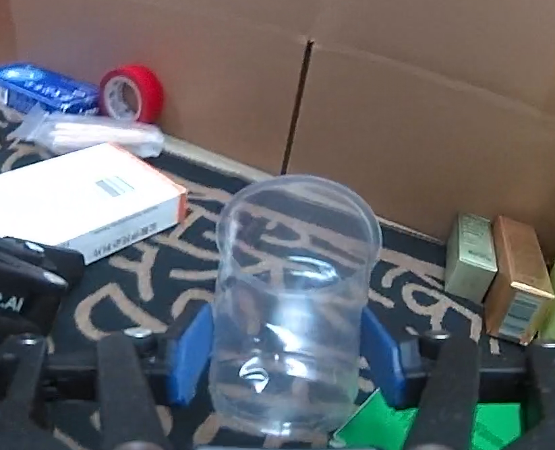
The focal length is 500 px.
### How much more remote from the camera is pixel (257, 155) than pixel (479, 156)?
6 centimetres

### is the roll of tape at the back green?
no, it's red

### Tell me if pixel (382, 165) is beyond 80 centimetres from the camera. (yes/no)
no

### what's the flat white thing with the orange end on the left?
it's a white cardboard box with printing on its side.

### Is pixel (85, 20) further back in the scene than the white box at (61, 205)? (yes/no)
yes

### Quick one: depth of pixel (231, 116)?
34 centimetres

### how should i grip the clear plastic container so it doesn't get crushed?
gently, by its sides

